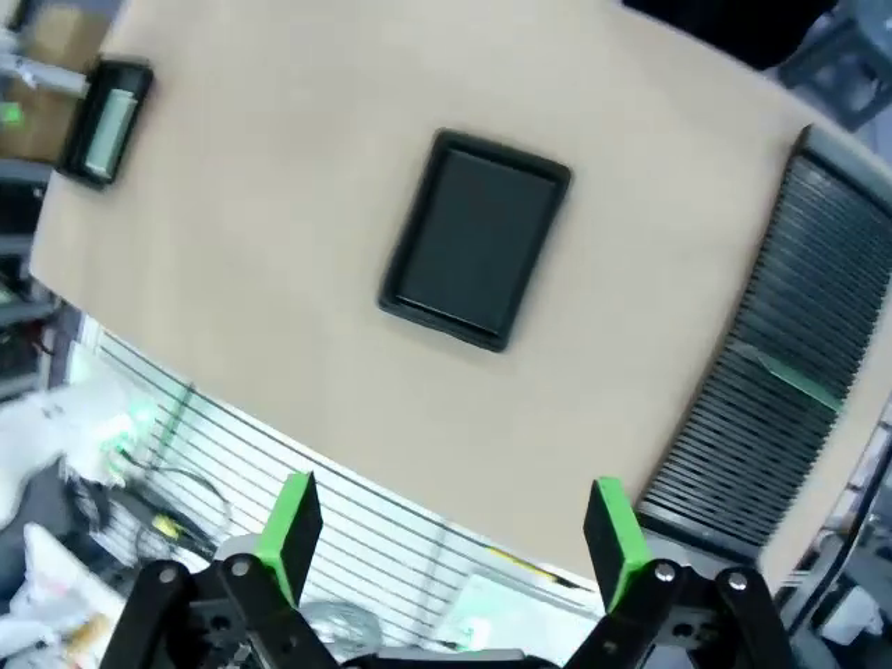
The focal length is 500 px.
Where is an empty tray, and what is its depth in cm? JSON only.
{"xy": [477, 237], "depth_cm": 49.3}
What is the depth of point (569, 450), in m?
0.51
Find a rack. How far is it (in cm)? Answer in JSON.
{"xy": [760, 404], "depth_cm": 45.2}
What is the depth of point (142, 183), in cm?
54.7
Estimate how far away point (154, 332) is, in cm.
57.0
